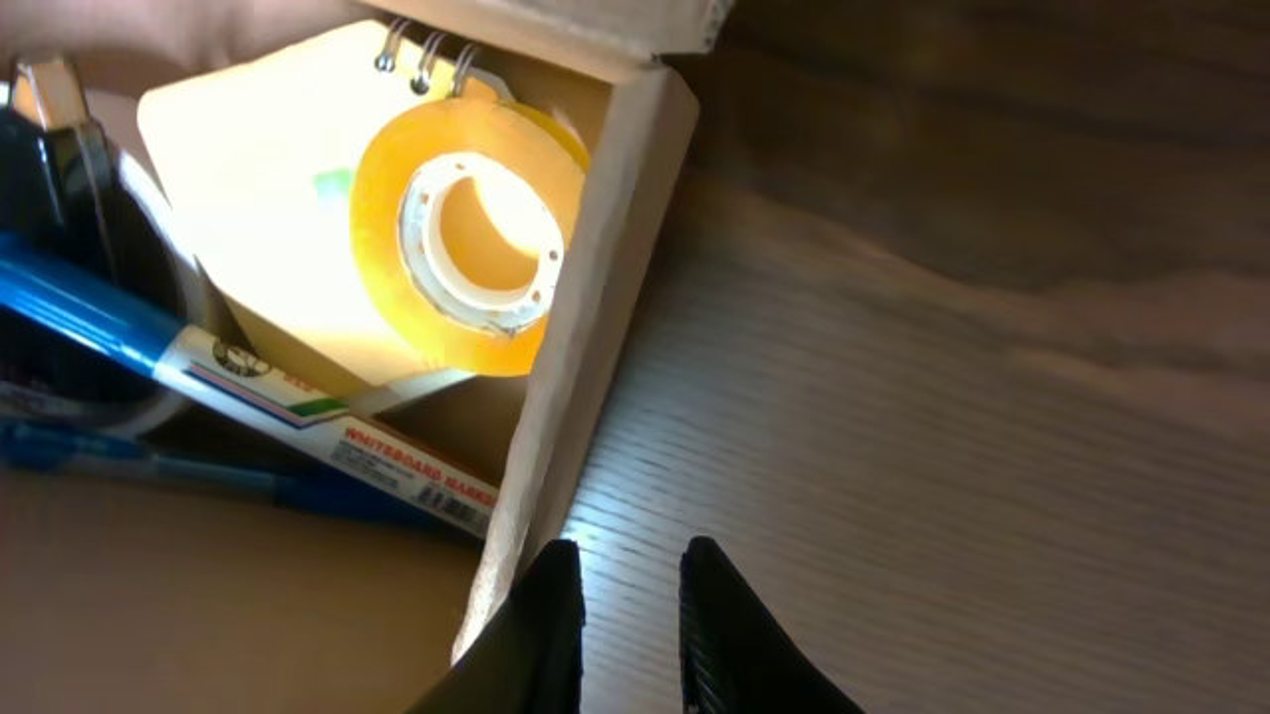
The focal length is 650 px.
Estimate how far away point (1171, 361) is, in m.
0.152
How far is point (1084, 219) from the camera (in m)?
0.144
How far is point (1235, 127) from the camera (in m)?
0.135
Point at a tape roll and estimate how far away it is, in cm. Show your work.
Location: (465, 197)
Opposite edges: (422, 355), (491, 103)
Apparent span = sqrt((491 - 422)^2 + (355 - 103)^2) = 261 px
True span ≈ 6.0 cm
Depth = focal length * true span / apparent span = 650 * 6.0 / 261 = 14.9 cm
